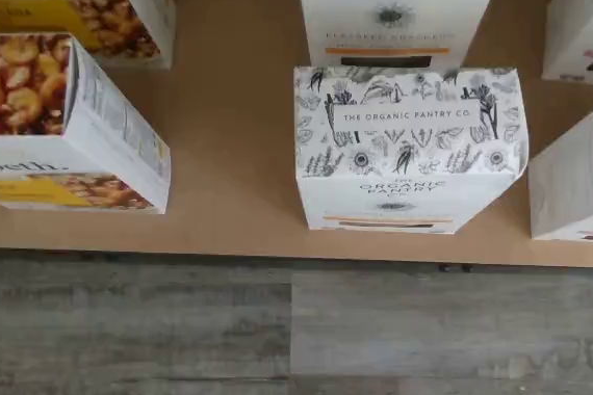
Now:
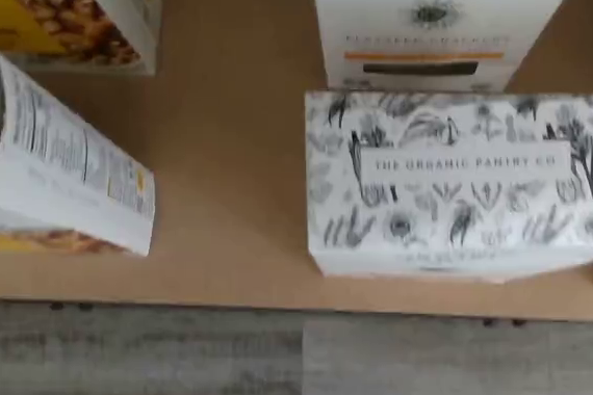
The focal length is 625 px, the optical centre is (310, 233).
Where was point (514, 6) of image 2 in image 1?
[452, 9]
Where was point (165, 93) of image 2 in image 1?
[179, 81]
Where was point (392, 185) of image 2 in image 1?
[356, 131]
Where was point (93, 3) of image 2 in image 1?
[128, 6]
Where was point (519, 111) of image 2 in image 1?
[445, 79]
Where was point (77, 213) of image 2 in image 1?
[119, 163]
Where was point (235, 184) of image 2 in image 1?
[236, 156]
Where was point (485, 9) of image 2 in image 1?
[430, 12]
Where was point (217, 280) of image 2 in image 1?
[222, 233]
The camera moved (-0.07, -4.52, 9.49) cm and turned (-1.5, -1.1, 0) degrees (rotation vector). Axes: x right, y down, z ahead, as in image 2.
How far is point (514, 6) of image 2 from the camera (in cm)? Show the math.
Match in image 1: (452, 9)
Lens distortion: small
Without the rotation = (452, 9) rotated by (1.5, 1.1, 0) degrees = (466, -11)
Disparity in x = 466 − 514 = -48 px
Pixels from centre = 466 − 310 = 156 px
Depth = (focal length × move right − pixels from centre × move ahead) / disparity = (625 × (-0.07) − 156 × 9.49) / (-48) = (-43.75 − 1480.44) / (-48) = -1524.19 / (-48) = 31.8 cm
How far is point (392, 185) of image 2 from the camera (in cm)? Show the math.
Match in image 1: (356, 131)
Lens distortion: small
Without the rotation = (356, 131) rotated by (1.5, 1.1, 0) degrees = (368, 114)
Disparity in y = 114 − 185 = -71 px
Pixels from centre = 114 − 233 = -119 px
Depth = (focal length × move down − pixels from centre × move ahead) / disparity = (625 × (-4.52) − (-119) × 9.49) / (-71) = (-2825 − (-1129.31)) / (-71) = -1695.69 / (-71) = 23.9 cm
